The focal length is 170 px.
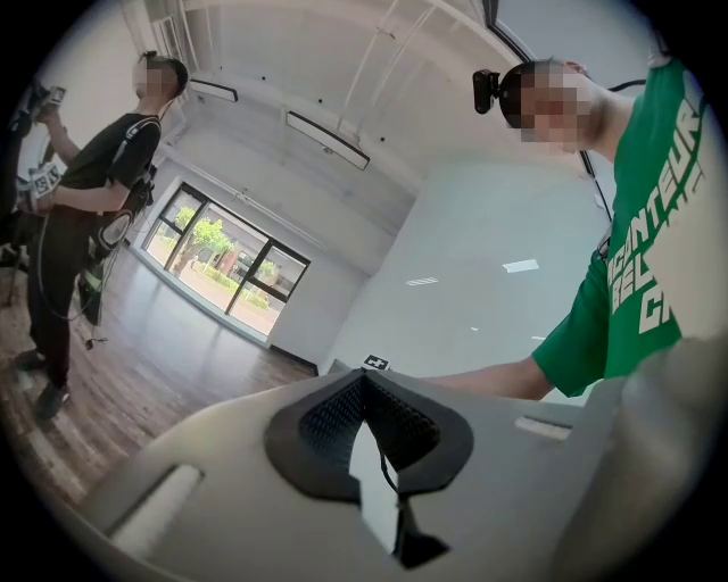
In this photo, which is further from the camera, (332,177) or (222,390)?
(332,177)

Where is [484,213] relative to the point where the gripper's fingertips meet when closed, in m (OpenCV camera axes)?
(0.992, -0.677, 1.085)

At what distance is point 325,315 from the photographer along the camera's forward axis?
3005 millimetres

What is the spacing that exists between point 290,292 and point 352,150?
2.50 meters

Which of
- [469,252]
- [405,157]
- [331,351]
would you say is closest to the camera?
[469,252]

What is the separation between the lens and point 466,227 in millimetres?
1262

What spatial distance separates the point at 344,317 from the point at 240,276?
2.12 meters

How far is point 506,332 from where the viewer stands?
0.69 m

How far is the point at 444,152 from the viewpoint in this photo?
5.998 feet

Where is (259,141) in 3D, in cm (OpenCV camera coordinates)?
(-200.7, -281.4, 237.7)

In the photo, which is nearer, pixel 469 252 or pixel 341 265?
pixel 469 252

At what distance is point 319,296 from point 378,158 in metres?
2.39

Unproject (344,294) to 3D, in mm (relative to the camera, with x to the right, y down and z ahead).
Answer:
(-377, 140, 3144)

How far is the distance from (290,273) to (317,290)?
654 millimetres

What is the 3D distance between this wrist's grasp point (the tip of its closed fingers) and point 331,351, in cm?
284.9

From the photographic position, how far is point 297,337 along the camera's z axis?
9.307ft

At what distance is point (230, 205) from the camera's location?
8.353 ft

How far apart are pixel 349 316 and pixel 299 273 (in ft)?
4.16

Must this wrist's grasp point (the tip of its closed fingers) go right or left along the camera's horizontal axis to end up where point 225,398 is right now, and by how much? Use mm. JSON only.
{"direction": "left", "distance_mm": 1246}

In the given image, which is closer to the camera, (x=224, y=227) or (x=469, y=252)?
(x=469, y=252)

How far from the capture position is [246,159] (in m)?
2.47

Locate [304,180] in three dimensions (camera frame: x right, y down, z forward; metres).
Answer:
(-1.149, -2.058, 2.861)

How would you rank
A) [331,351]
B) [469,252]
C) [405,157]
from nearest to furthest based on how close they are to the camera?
[469,252] < [405,157] < [331,351]

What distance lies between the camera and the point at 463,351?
2.752 ft

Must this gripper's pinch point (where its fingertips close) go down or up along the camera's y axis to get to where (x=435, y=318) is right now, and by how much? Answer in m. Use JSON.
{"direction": "down", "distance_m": 0.156}

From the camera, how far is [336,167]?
8.747 ft

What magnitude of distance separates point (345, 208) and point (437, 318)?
281.0 centimetres
